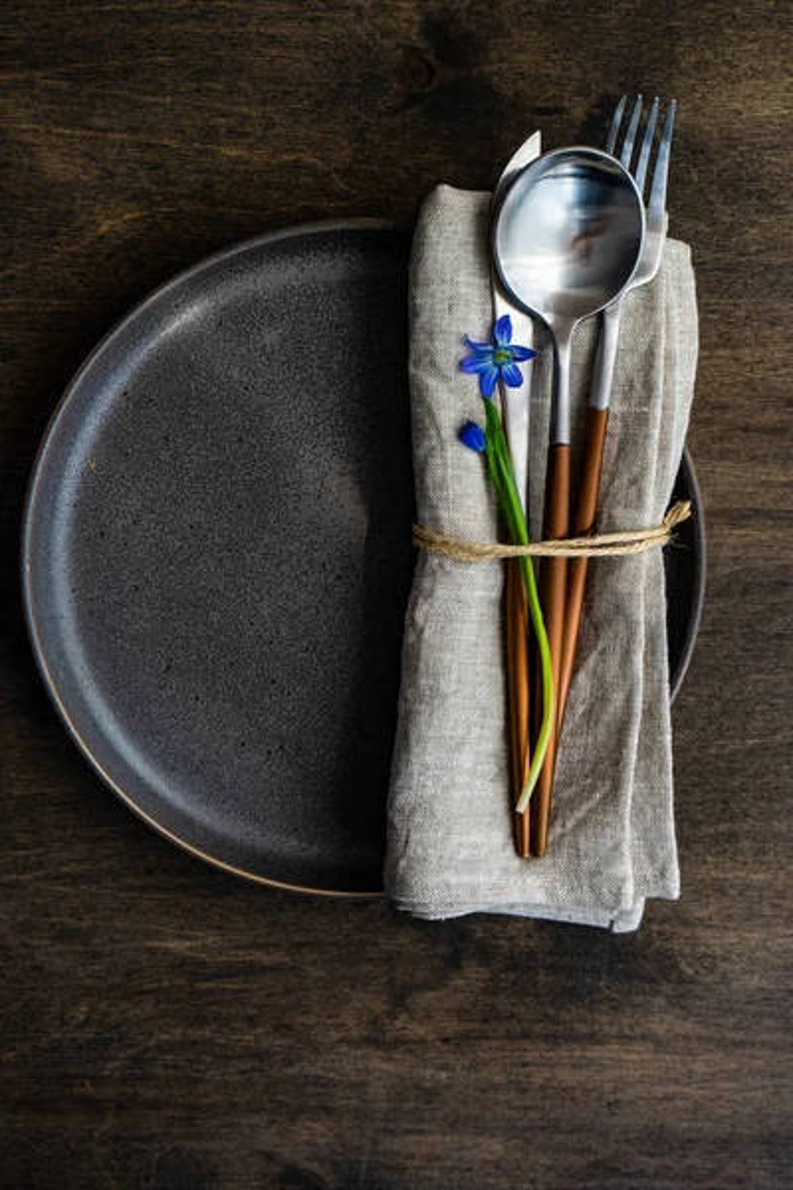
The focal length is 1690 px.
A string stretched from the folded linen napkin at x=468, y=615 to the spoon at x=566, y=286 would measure 0.102 m.
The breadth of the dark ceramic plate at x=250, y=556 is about 0.211 m.
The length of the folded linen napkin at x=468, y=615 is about 0.214 m.
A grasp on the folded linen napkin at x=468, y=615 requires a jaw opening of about 0.076 m.
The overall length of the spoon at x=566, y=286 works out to 0.208 m.
